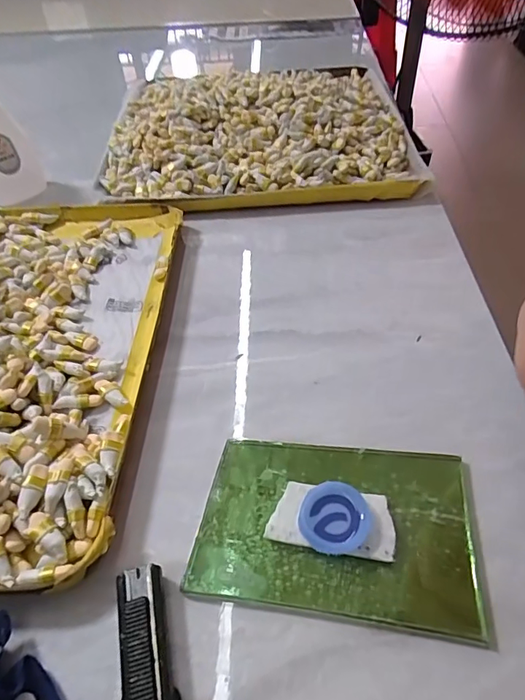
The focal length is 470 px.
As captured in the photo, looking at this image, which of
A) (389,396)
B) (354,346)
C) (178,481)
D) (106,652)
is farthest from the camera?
(354,346)

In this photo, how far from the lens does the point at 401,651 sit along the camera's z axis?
0.152 meters

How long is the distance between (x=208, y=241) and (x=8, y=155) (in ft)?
0.523

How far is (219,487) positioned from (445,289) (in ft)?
0.570

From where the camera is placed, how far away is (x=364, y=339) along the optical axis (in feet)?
0.814

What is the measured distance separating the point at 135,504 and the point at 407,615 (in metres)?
0.112

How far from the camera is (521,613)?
0.156 m

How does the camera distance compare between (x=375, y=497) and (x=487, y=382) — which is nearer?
(x=375, y=497)

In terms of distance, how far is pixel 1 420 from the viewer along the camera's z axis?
210 millimetres

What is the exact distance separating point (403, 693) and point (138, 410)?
0.511 feet

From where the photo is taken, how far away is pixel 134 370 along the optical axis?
24.1 cm

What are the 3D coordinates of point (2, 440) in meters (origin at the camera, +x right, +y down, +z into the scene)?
(-0.106, 0.037, 0.195)

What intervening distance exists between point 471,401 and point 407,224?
0.146m

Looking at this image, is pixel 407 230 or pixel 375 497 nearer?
pixel 375 497

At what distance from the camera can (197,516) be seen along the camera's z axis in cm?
18.9

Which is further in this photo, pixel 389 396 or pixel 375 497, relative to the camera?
pixel 389 396

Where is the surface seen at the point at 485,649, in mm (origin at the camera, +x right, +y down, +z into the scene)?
(75, 100, 150)

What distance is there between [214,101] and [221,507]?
343mm

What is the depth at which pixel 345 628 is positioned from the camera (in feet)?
0.519

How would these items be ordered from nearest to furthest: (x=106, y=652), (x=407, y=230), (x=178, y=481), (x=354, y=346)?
(x=106, y=652), (x=178, y=481), (x=354, y=346), (x=407, y=230)

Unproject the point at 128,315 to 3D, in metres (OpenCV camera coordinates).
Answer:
(-0.075, -0.019, 0.268)

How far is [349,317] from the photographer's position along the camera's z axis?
0.258 metres

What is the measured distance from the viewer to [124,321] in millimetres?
264
